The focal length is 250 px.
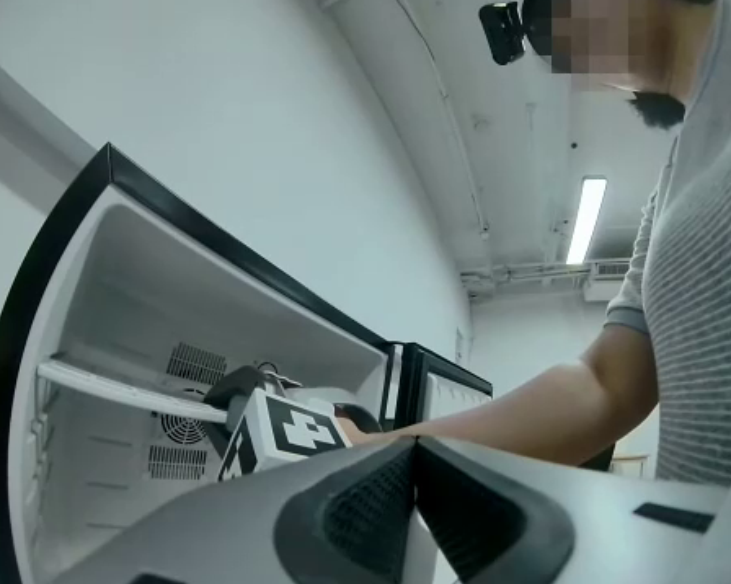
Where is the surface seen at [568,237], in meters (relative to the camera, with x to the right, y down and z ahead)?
(2.281, -0.693, 2.244)

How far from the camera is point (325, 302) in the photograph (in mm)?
287

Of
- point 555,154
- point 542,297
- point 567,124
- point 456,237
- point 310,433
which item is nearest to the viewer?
point 310,433

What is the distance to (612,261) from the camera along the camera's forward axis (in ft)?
6.726

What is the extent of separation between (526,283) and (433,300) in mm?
2101

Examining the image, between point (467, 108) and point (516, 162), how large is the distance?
674 millimetres

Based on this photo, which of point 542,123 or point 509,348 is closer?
point 542,123

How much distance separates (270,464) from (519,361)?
357.6 cm

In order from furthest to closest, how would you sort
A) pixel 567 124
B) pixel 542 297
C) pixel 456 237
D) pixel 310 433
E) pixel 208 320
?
1. pixel 542 297
2. pixel 456 237
3. pixel 567 124
4. pixel 208 320
5. pixel 310 433

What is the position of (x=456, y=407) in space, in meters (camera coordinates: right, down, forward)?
(0.173, 0.225, 0.428)

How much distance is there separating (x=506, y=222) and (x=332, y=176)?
7.087 ft

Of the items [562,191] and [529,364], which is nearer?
[562,191]

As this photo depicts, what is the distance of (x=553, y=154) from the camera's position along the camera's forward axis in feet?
5.521

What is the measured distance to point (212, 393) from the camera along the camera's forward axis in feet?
0.779

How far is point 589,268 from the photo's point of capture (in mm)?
2378

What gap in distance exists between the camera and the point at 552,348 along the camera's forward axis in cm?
268.5

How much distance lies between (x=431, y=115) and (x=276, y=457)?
2.185 meters

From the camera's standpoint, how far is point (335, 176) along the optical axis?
118.9 cm

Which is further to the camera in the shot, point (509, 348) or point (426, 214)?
point (509, 348)

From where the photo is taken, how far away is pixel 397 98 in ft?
5.298

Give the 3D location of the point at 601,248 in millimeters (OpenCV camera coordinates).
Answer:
(2921, -637, 2275)

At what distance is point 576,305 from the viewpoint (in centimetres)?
273.6

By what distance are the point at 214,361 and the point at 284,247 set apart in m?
0.624
